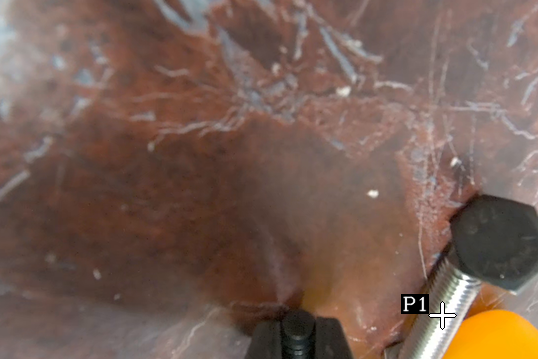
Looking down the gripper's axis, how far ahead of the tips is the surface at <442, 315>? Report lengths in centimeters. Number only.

1.7

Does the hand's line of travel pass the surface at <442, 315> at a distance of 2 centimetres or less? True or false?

false

